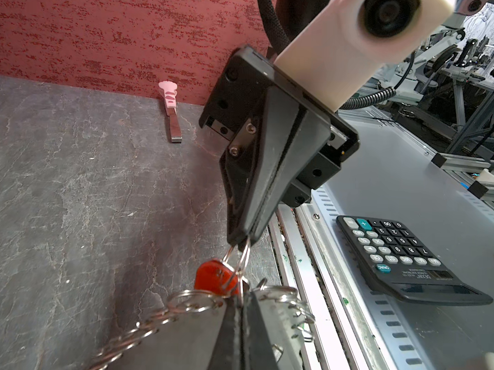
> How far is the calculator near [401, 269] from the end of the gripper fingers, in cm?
27.8
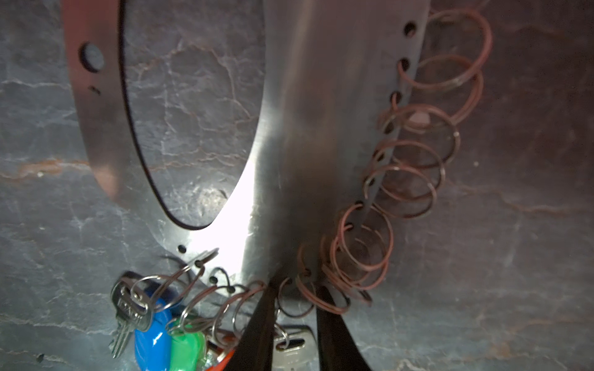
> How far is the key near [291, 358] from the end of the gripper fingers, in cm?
4.0
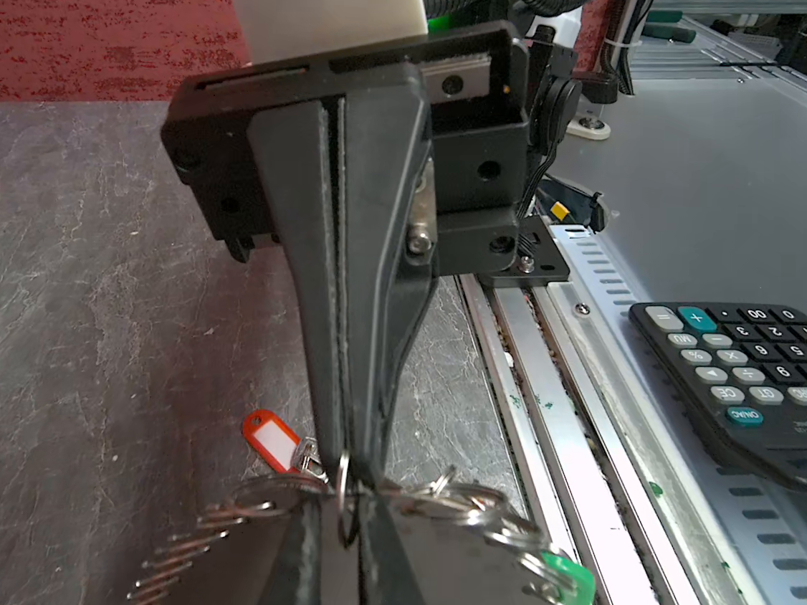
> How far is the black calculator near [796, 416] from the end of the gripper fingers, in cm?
29.5
